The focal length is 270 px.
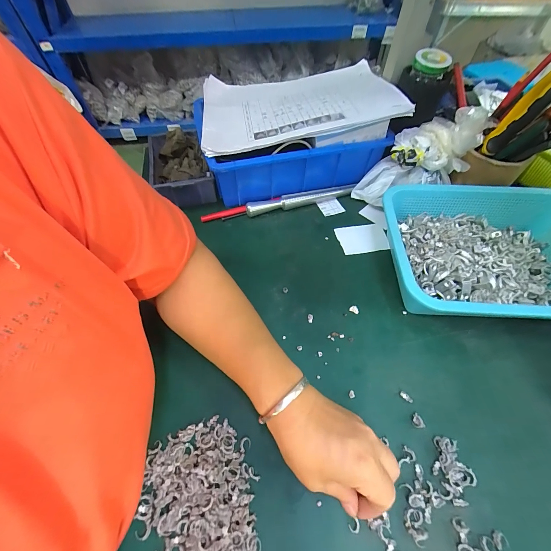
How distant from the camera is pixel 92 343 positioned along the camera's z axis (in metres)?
0.167

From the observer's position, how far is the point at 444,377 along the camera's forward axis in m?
0.310

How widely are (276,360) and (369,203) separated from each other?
316 mm

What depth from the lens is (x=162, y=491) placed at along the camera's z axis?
24.0 centimetres

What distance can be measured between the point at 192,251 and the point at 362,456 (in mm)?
225

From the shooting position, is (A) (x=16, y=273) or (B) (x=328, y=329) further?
(B) (x=328, y=329)

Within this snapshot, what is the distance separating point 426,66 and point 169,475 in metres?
0.560

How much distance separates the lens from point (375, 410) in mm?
287

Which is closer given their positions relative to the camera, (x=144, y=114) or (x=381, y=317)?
(x=381, y=317)

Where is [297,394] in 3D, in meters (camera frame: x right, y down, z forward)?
(0.018, 0.099, 0.227)

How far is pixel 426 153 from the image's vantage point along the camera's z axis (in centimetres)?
37.7

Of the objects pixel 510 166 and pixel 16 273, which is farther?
pixel 510 166

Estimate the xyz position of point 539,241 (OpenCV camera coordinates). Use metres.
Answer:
(0.378, -0.049, 0.388)

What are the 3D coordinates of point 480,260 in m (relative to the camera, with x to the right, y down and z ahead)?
(0.240, -0.018, 0.318)

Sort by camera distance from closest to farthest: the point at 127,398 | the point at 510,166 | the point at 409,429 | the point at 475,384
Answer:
the point at 127,398 < the point at 409,429 < the point at 475,384 < the point at 510,166

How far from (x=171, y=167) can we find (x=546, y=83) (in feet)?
1.636

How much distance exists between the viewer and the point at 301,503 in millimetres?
246

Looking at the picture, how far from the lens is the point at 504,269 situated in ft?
1.051

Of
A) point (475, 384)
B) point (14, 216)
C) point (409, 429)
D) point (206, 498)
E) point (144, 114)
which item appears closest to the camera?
point (14, 216)

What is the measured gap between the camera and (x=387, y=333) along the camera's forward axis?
338 millimetres

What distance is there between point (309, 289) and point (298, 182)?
0.212 metres

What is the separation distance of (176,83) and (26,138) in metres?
2.730

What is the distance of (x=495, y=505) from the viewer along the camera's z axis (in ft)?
0.812
